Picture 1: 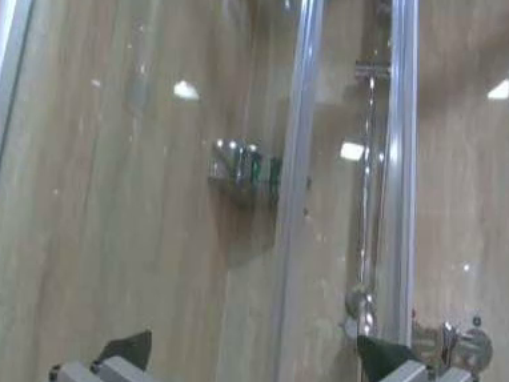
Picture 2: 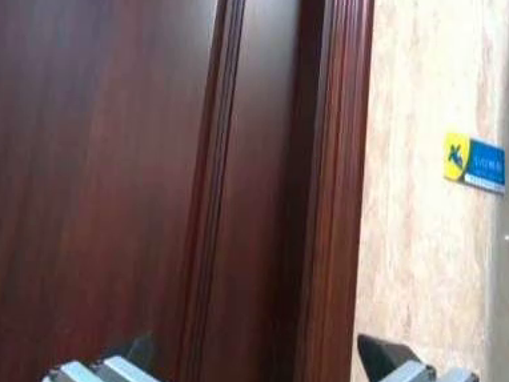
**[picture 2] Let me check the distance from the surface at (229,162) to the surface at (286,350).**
0.244 meters

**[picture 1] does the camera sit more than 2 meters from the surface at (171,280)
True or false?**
false

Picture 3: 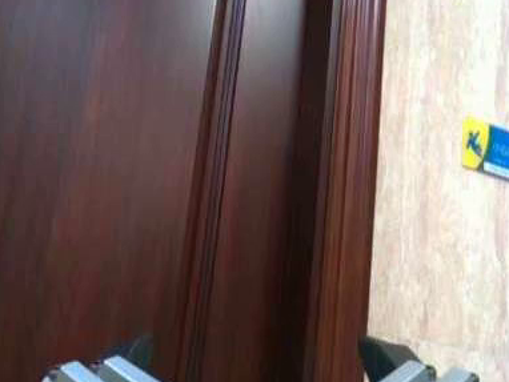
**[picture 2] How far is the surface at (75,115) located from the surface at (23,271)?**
0.194 meters

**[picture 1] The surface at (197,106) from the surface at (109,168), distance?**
0.340 meters

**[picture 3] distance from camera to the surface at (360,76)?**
0.631 meters

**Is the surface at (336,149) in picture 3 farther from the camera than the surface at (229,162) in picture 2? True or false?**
false

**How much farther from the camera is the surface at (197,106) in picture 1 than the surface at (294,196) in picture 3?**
0.352 meters

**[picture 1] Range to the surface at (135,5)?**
0.792 meters

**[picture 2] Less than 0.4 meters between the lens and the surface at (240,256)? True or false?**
false

